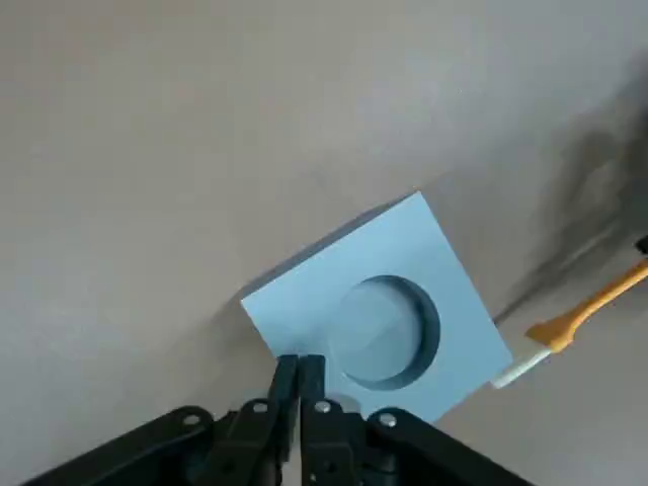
Please report the distance between the lens and the pale bristles at x=521, y=368. 22.9 centimeters
which of point x=408, y=213 and point x=591, y=39 does the camera see from farther away point x=591, y=39
Depth reading at point x=288, y=31? 23.5 centimeters
whats closer to the camera point x=306, y=414 or point x=179, y=274 point x=306, y=414
i need the depth for point x=57, y=104 21.4 centimeters
How far away does point x=44, y=180 sit from the point where this was shot? 21.4 centimeters
